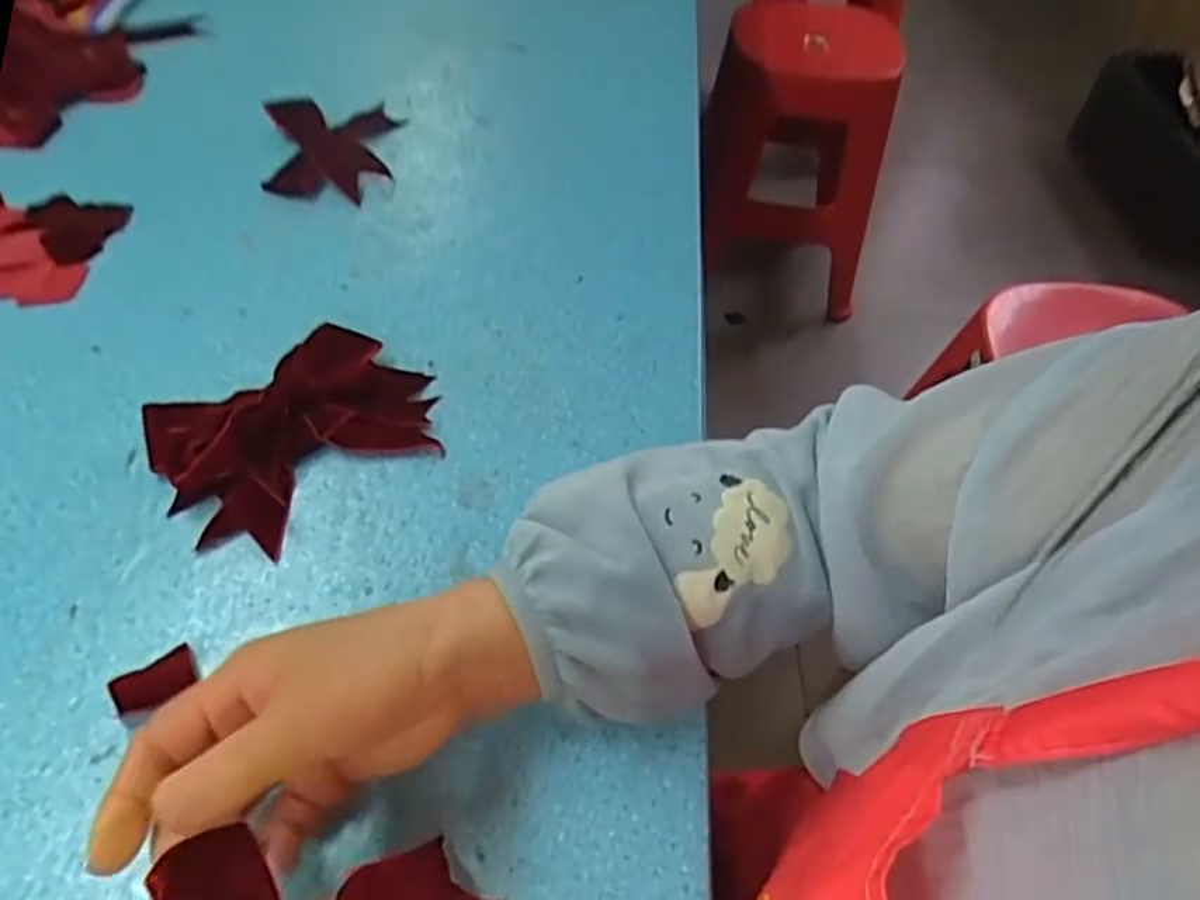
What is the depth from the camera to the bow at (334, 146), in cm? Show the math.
Opposite edges: (273, 121), (406, 121)
True size parallel to the image plane ≈ 10.4 cm
Size in pixels = 406 - 273 = 133 px
Focal length ≈ 800 px
Distance = focal length · true size / size in pixels = 800 · 10.4 / 133 = 62.6 cm
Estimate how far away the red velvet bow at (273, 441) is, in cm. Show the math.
Opposite edges: (173, 500), (431, 382)
True size parallel to the image plane ≈ 15.5 cm
Size in pixels = √((431 - 173)² + (500 - 382)²) = 284 px
Distance = focal length · true size / size in pixels = 800 · 15.5 / 284 = 43.7 cm
